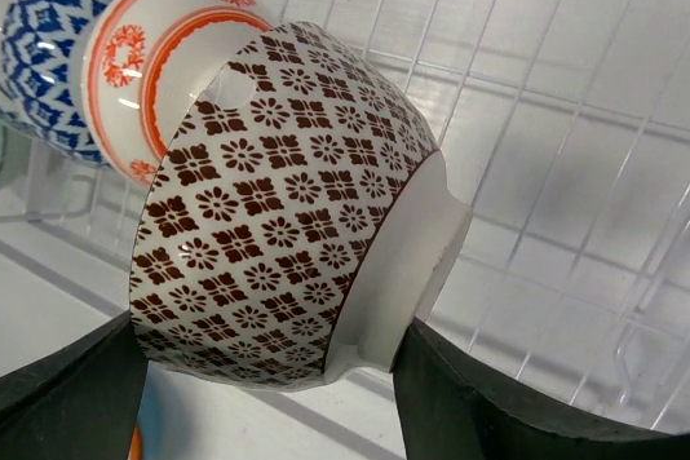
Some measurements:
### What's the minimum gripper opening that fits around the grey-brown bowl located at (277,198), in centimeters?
6.6 cm.

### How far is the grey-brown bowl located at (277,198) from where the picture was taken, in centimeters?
11.0 cm.

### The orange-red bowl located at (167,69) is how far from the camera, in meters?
0.211 m.

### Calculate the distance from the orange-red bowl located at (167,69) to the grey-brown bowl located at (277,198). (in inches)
5.1 in.

